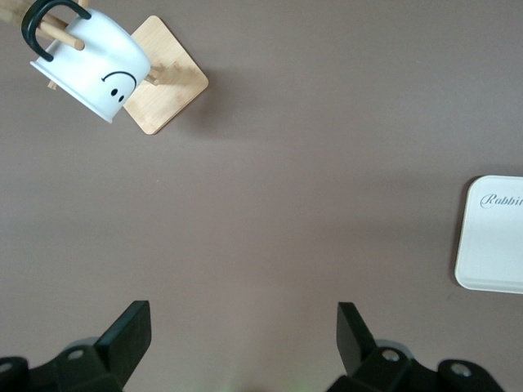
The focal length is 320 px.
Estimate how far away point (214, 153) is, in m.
0.618
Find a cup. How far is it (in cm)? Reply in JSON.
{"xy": [102, 73], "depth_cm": 32.4}
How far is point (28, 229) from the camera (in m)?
0.684
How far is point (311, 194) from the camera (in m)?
0.614
